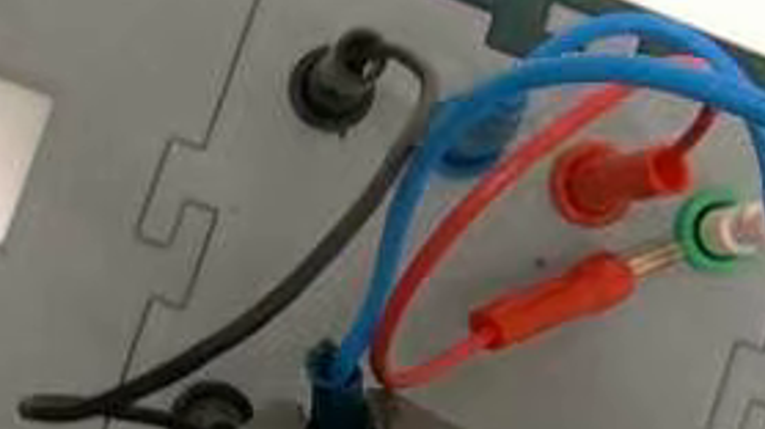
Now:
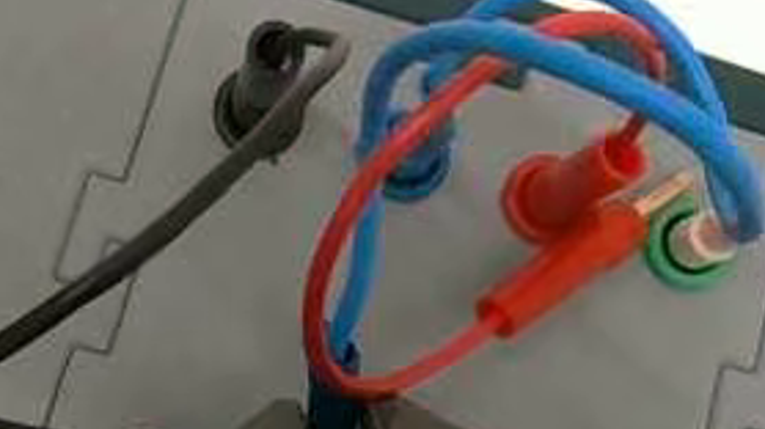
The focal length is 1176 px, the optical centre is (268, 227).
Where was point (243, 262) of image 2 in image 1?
[309, 229]
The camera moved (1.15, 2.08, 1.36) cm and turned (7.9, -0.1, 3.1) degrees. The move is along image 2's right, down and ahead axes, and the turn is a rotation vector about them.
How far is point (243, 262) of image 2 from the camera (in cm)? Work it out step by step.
In image 1: (309, 229)
Lens distortion: small
With the camera's turn undone = (309, 229) rotated by (-7.9, 0.1, -3.1) degrees = (316, 390)
Shift in y = 390 - 262 = 128 px
Pixels from centre = 390 - 227 = 163 px
Depth = (focal length × move down - pixels from centre × move ahead) / shift = (1176 × 2.08 - 163 × 1.36) / 128 = (2446.08 - 221.68) / 128 = 2224.4 / 128 = 17.4 cm
